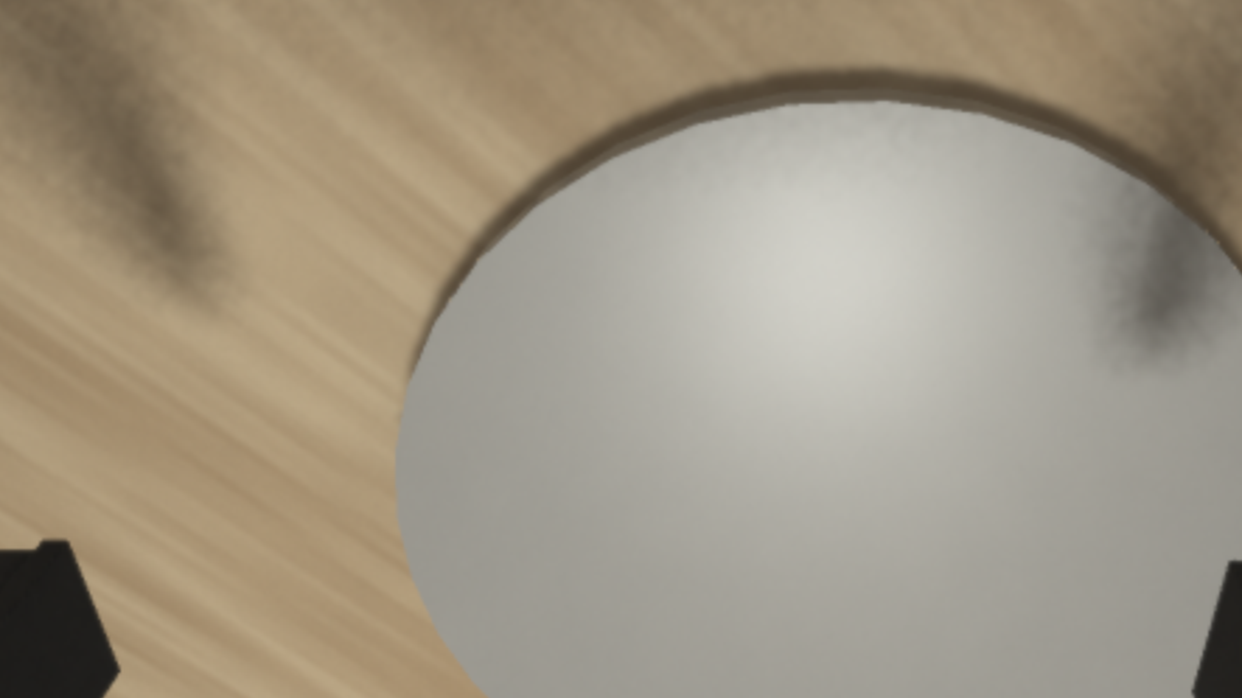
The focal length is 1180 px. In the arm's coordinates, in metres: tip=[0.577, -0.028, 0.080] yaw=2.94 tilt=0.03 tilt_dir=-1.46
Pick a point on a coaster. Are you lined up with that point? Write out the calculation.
Coaster: pixel (848, 463)
Where the gripper would land: (681, 403)
Error right in the image ≈ 0.018 m
Error up in the image ≈ -0.008 m
Image right, in the arm's axes = (cos(yaw), sin(yaw)) = (cos(2.94), sin(2.94)) = (-0.980, 0.200)
Image up, in the arm's axes = (-sin(yaw), cos(yaw)) = (-0.200, -0.980)
Move = error right * image right + error up * image up = 0.018 * (-0.980, 0.200) + (-0.008) * (-0.200, -0.980) = (-0.016, 0.011) m
New position = tip + move = (0.577, -0.028) + (-0.016, 0.011) = (0.561, -0.017) m
Distance to move = sqrt((-0.016)^2 + 0.011^2) = 0.019 m
Lined up (within 0.02 m)? 0.019 < 0.02, so yes
